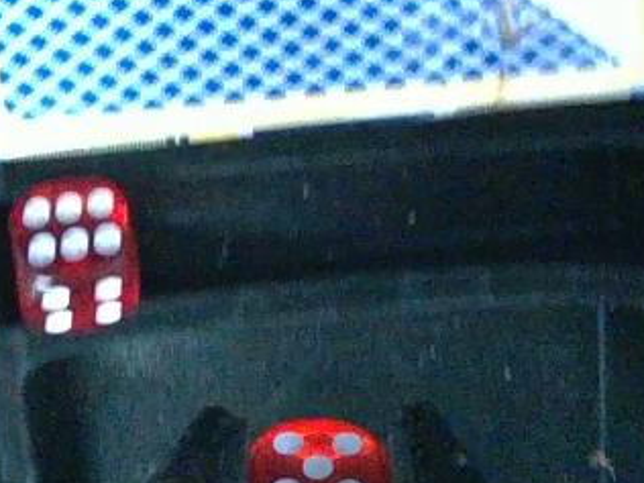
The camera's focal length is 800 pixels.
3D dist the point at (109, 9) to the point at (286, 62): 2 cm
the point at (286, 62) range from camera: 10 cm
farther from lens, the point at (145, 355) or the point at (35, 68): The point at (145, 355)
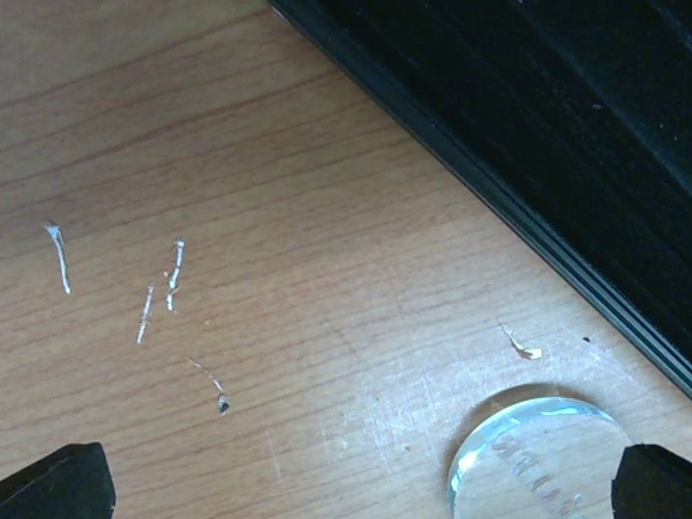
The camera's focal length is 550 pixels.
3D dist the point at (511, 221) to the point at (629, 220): 3 cm
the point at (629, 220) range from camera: 14 cm
